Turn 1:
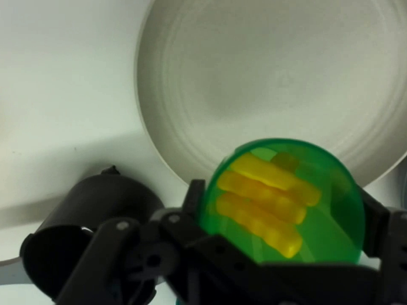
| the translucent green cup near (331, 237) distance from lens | 0.145 m. |
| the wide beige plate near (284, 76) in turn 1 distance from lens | 0.274 m. |
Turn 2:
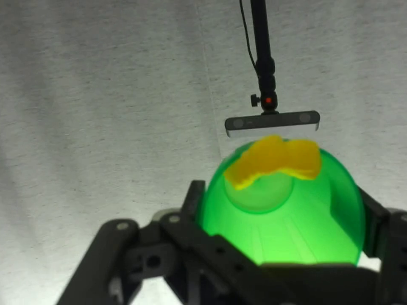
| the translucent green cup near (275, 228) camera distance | 0.159 m. |
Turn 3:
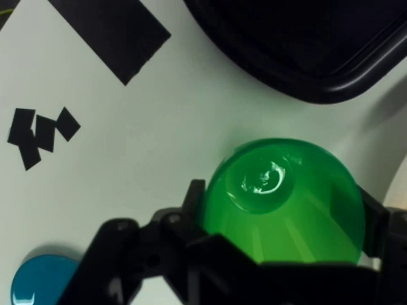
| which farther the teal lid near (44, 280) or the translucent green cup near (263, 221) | The teal lid. |
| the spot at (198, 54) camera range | 0.213 m. |
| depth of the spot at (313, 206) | 0.154 m. |
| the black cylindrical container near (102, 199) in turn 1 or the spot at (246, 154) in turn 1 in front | The spot at (246, 154) in turn 1. |
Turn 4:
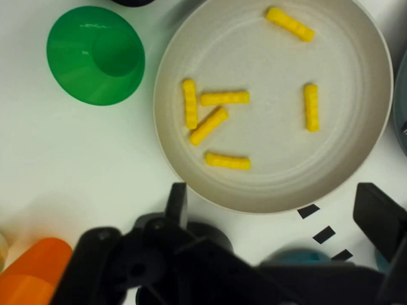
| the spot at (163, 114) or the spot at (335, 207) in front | The spot at (163, 114). |
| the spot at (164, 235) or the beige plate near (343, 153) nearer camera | The spot at (164, 235). |
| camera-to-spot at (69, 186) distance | 0.375 m. |
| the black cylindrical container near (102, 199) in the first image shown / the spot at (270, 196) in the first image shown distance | 0.160 m. |
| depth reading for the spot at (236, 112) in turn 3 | 0.213 m. |
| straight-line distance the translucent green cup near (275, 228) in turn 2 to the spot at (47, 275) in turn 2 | 1.514 m. |
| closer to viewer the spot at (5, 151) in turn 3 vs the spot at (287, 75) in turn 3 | The spot at (287, 75) in turn 3. |
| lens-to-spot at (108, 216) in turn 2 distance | 1.229 m. |
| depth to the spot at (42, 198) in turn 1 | 0.333 m. |
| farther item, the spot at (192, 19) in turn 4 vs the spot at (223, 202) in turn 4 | The spot at (223, 202) in turn 4. |
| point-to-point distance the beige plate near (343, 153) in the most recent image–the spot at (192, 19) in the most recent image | 0.227 m. |
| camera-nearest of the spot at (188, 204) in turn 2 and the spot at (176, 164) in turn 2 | The spot at (188, 204) in turn 2. |
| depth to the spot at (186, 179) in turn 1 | 0.287 m. |
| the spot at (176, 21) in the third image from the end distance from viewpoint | 0.940 m. |
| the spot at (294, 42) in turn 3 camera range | 0.196 m. |
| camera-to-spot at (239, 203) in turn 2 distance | 0.162 m. |
